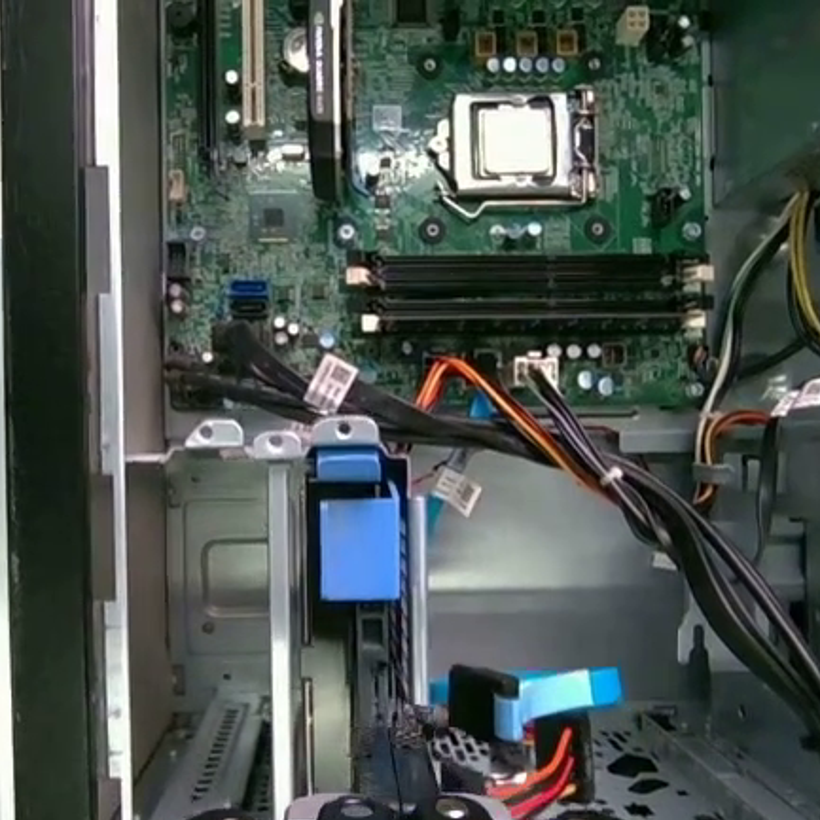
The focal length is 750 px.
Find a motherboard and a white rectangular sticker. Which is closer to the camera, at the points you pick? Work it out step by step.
Motherboard: at (410, 180), depth ≈ 33.6 cm
White rectangular sticker: at (334, 377), depth ≈ 26.5 cm
Comparison: 26.5 < 33.6
Closer to the camera: white rectangular sticker
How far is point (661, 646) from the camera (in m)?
0.358
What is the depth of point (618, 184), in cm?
33.8
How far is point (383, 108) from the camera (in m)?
0.336
